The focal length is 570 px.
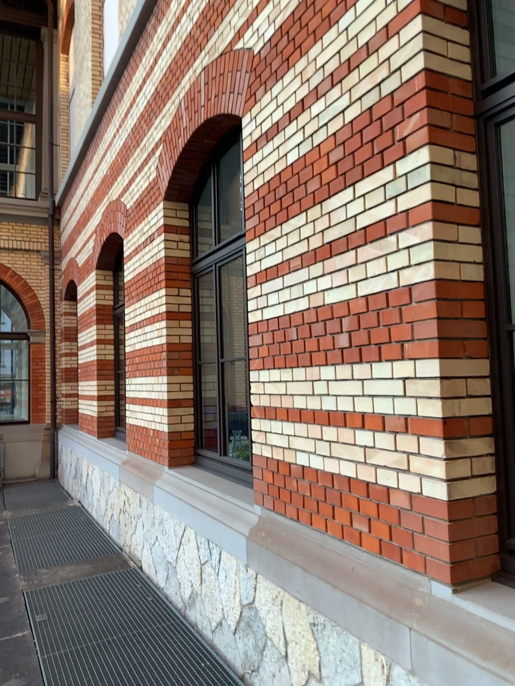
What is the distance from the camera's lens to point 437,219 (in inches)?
81.9

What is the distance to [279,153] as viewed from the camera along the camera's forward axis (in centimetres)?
306

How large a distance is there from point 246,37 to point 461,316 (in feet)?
7.71

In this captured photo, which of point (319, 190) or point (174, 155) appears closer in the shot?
point (319, 190)

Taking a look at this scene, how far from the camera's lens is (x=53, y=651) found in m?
3.52

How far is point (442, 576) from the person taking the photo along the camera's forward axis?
197cm

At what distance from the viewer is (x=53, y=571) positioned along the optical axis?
4.95 m

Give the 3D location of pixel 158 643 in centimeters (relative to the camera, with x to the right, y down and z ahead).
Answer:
(-61, 190, 351)

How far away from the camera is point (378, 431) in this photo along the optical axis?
7.52 ft

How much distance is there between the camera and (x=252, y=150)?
3.39 m

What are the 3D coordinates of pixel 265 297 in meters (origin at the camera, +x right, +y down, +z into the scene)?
(0.05, -0.21, 3.18)

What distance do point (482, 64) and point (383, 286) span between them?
917mm

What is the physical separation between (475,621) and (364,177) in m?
1.69

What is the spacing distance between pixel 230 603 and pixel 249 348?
151cm

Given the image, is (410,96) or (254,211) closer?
(410,96)

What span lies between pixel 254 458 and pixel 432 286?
165cm

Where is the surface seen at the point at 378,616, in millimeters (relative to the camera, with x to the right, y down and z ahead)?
(456, 1052, 2127)

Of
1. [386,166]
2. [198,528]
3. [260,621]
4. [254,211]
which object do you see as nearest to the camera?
[386,166]

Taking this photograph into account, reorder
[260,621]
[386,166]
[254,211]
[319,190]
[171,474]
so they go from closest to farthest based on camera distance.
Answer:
[386,166] → [319,190] → [260,621] → [254,211] → [171,474]

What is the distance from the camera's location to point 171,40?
4.72 meters

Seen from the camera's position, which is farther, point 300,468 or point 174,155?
point 174,155

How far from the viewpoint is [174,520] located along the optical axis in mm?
4305

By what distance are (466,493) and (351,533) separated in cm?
63
